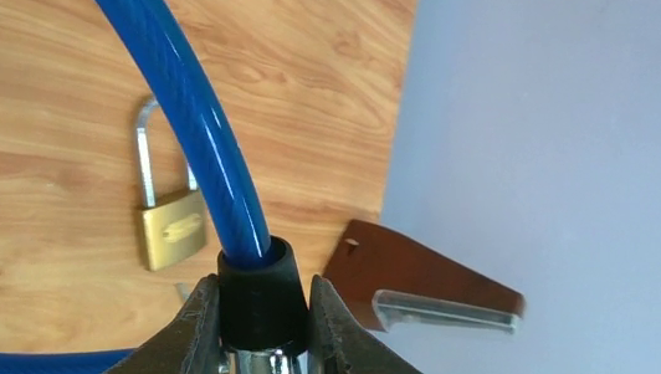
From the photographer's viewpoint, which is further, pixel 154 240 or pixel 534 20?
pixel 534 20

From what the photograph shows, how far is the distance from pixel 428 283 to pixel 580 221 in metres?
0.23

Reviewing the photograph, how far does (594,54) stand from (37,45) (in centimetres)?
61.4

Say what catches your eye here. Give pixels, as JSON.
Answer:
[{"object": "blue cable lock", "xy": [173, 80]}]

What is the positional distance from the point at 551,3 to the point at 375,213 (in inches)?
13.02

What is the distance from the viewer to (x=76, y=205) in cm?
30.6

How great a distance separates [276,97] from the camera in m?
0.47

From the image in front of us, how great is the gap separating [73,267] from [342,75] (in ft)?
1.14

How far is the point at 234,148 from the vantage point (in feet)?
0.39

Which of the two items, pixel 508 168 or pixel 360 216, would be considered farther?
pixel 508 168

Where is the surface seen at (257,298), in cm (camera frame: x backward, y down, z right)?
(-12.8, 2.7, -1.8)

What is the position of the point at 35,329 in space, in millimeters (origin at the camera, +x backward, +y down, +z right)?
(-291, 83, -172)

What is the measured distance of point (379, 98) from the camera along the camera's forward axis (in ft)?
2.15

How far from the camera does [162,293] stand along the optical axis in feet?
1.24

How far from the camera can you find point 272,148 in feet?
1.57

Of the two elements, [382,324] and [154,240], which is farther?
[382,324]

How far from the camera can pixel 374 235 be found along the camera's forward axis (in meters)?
0.61

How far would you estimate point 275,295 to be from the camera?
0.13 metres
